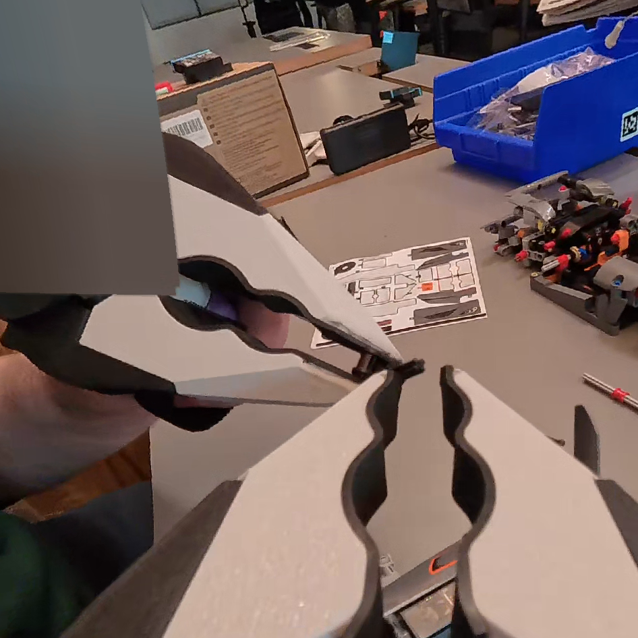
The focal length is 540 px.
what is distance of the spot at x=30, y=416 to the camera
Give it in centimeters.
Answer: 32.2
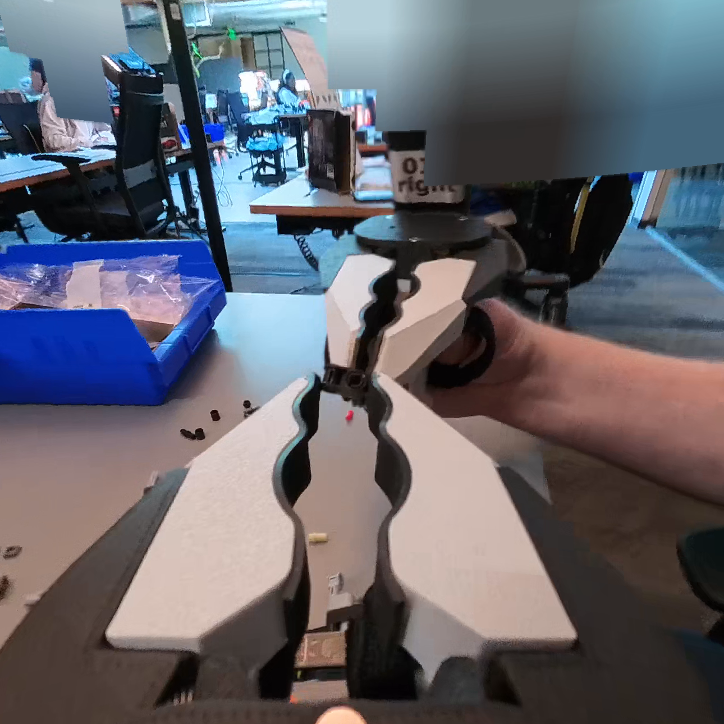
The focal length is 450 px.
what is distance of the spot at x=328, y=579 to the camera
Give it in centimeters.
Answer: 23.7
